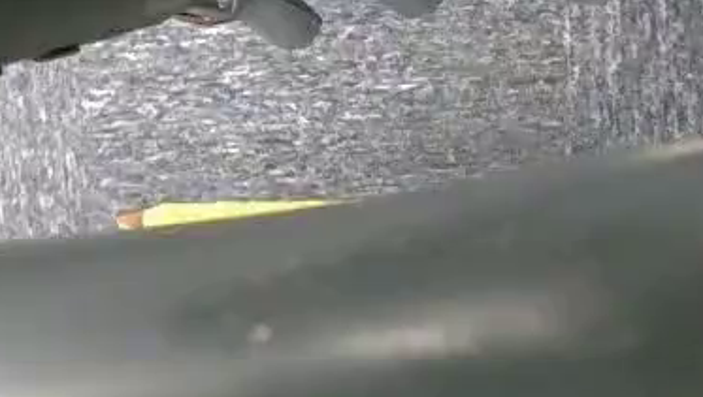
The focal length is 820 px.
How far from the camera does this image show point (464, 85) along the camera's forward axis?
0.699 meters

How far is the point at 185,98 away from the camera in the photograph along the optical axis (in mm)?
815

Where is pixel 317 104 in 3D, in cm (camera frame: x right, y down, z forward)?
(-3.0, -8.7, 75.8)

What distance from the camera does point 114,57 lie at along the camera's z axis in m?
0.845

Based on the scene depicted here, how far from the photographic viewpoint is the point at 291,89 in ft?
2.517

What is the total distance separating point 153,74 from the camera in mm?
828

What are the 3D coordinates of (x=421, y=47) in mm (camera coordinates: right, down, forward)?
(62, -132, 711)

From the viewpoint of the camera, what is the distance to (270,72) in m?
0.774

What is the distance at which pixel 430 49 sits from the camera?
708mm

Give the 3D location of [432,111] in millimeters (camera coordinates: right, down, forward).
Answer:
(71, -76, 713)

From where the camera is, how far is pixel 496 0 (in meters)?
0.680

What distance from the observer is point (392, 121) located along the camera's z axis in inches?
28.74
